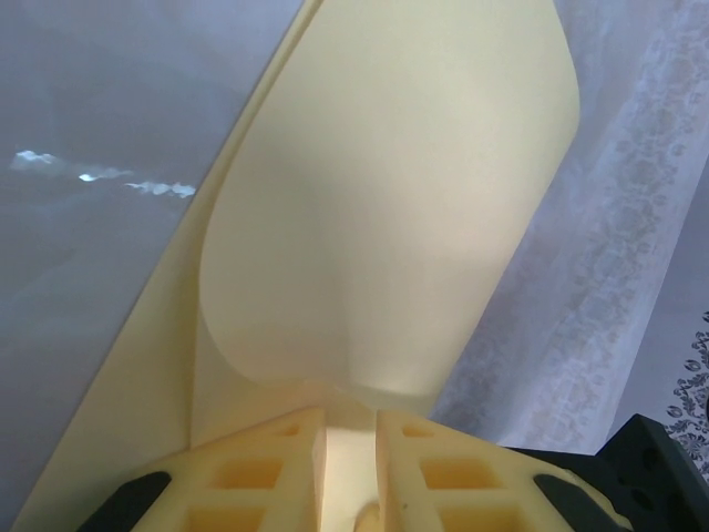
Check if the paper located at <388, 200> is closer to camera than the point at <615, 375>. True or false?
true
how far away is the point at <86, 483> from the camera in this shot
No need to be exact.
61 mm
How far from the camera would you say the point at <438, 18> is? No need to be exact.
84 mm
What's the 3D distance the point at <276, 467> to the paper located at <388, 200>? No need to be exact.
54 mm
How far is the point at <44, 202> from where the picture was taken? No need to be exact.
48 mm
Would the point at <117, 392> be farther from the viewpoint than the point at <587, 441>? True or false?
false
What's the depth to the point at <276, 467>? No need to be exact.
70 mm
